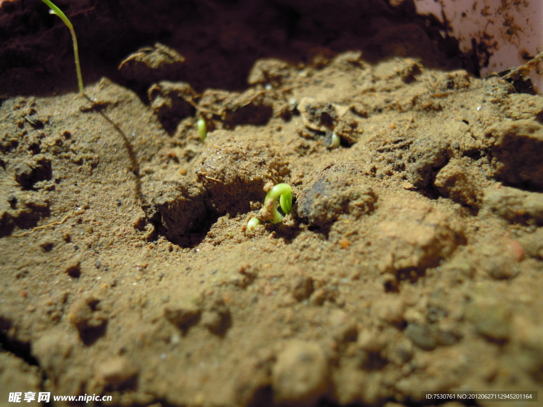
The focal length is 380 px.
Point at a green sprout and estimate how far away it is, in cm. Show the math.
Position in the image: (272, 205)
Edges: (250, 230), (290, 187)
Size in the image = √((290 - 250)² + (230 - 187)²) = 59 px
Real size ≈ 1.3 cm
Distance = focal length · real size / size in the image = 380 · 1.3 / 59 = 8.4 cm
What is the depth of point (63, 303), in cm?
7.6
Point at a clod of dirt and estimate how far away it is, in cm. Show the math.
Position in the image: (237, 171)
Edges: (199, 181), (281, 159)
Size in the image = √((281 - 199)² + (181 - 159)²) = 85 px
Real size ≈ 2.0 cm
Distance = focal length · real size / size in the image = 380 · 2.0 / 85 = 8.9 cm
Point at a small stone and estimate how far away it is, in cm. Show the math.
Position in the image: (335, 196)
Edges: (297, 208), (368, 185)
Size in the image = √((368 - 297)² + (208 - 185)²) = 75 px
Real size ≈ 1.5 cm
Distance = focal length · real size / size in the image = 380 · 1.5 / 75 = 7.6 cm
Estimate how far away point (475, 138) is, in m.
0.086
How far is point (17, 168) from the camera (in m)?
0.090
